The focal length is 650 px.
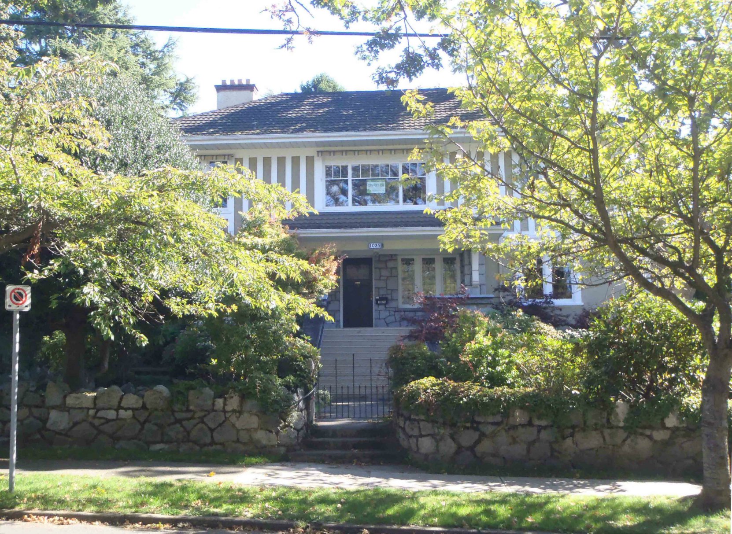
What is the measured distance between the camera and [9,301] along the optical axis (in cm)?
757

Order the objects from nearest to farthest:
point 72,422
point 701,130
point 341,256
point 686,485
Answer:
point 701,130 → point 686,485 → point 72,422 → point 341,256

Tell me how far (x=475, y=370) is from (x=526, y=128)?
13.2 feet

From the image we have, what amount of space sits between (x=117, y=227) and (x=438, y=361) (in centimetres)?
571

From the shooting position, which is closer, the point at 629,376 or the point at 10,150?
the point at 10,150

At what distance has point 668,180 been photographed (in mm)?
7840

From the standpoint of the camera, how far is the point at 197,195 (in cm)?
1106

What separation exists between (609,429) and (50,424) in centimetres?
855

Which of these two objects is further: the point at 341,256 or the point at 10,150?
the point at 341,256

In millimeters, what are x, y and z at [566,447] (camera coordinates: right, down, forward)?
(2875, 2593, 9281)

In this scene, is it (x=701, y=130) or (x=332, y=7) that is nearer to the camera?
(x=701, y=130)

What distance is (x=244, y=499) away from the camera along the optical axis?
24.2 ft

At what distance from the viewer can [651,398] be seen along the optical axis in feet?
30.5

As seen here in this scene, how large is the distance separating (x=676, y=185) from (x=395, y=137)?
11804mm

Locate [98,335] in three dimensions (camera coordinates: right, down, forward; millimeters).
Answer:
(-4808, 1237, 11633)

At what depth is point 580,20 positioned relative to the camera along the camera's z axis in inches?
285

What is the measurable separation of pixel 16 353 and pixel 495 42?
6.97 metres

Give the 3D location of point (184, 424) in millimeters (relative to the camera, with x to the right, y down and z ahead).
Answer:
(-2859, 2487, 10195)

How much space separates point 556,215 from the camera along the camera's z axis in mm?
9062

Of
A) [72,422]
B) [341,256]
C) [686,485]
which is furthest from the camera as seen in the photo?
[341,256]

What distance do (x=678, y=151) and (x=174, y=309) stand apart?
6801 mm

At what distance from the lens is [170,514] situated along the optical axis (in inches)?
271

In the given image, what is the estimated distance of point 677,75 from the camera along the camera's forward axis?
287 inches
